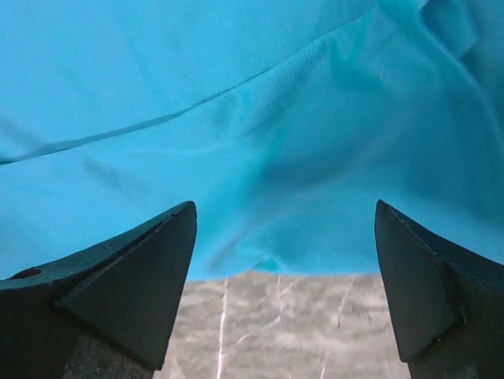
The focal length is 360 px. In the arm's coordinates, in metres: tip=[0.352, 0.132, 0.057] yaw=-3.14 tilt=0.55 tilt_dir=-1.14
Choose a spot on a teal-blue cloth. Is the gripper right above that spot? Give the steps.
Teal-blue cloth: at (284, 91)
Spot straight below the gripper: (306, 174)
Gap right in the image ≈ -0.011 m
Gap up in the image ≈ 0.043 m
Image right, in the arm's axes = (cos(yaw), sin(yaw)) = (cos(-3.14), sin(-3.14)) = (-1.000, -0.002)
Image up, in the arm's axes = (-sin(yaw), cos(yaw)) = (0.002, -1.000)
Move = gap right × image right + gap up × image up = -0.011 × (-1.000, -0.002) + 0.043 × (0.002, -1.000) = (0.011, -0.043) m
Target = tip + move = (0.352, 0.132) + (0.011, -0.043) = (0.363, 0.089) m
Length of the move = √(0.011² + (-0.043)²) = 0.044 m
Lined up (within 0.02 m)? 0.044 ≥ 0.02, so no
